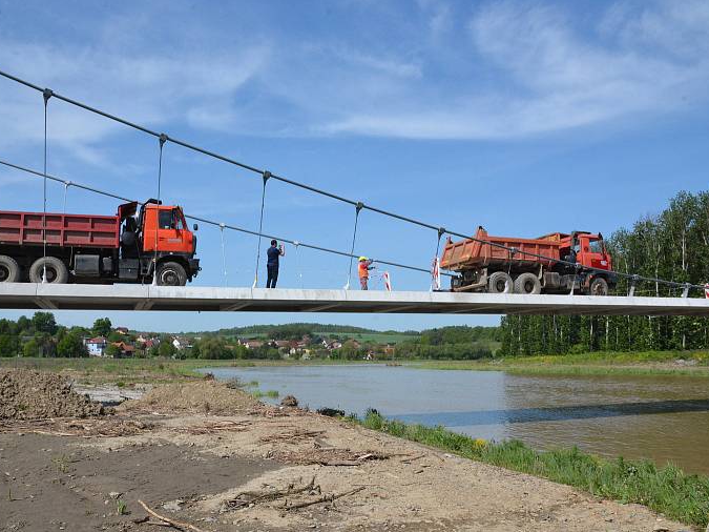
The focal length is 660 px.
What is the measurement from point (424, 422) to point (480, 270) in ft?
16.6

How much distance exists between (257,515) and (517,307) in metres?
13.6

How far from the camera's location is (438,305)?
18.5m

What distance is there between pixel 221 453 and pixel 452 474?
3757 millimetres

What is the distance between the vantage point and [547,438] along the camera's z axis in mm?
16374

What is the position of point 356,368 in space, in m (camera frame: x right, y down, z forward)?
(0.21, 11.28, 73.27)

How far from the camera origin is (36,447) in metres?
11.0

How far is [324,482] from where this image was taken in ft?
28.4

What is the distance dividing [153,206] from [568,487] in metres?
12.0

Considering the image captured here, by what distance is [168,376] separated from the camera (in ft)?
121

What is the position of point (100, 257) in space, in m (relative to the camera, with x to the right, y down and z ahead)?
(-6.30, -0.22, 16.29)

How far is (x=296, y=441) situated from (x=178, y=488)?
3838mm

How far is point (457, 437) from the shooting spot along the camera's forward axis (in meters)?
13.3

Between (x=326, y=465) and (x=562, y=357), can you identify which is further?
(x=562, y=357)

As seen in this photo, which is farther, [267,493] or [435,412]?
[435,412]

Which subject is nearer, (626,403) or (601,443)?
(601,443)

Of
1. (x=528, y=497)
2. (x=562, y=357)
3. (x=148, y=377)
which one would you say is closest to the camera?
(x=528, y=497)

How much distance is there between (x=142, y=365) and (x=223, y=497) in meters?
48.9

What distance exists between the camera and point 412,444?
12314 mm

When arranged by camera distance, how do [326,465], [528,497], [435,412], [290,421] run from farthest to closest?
1. [435,412]
2. [290,421]
3. [326,465]
4. [528,497]

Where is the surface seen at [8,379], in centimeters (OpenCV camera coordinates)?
(-866, 283, 1645)

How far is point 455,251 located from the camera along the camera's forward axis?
863 inches

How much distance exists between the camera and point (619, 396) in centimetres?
2796
